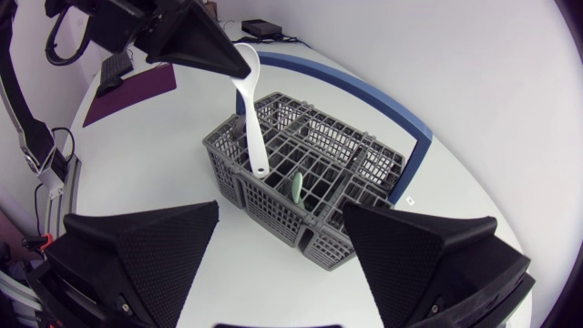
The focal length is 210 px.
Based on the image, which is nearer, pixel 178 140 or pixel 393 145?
pixel 178 140

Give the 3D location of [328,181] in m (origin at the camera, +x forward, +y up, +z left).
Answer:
(0.206, -0.029, -0.046)

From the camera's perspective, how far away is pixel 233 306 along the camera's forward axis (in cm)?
20.8

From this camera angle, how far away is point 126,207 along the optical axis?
28.1cm

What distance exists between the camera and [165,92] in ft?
1.72

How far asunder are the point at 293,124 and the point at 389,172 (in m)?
0.13

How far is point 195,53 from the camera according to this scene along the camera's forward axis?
0.419ft

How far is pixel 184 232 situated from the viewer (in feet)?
0.23

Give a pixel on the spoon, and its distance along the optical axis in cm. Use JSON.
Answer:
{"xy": [250, 108], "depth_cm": 17.2}

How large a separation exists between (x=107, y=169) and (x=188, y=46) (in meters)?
0.39

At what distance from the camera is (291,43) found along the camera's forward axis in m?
0.85

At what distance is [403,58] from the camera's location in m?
0.49

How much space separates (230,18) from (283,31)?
0.90m

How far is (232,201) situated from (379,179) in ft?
0.69

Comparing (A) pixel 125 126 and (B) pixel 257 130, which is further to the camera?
(A) pixel 125 126

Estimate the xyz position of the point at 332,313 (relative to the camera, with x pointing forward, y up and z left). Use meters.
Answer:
(0.207, -0.211, -0.066)

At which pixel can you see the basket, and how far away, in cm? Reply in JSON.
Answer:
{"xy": [310, 182], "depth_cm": 21.8}

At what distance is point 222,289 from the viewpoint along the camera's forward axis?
0.22m
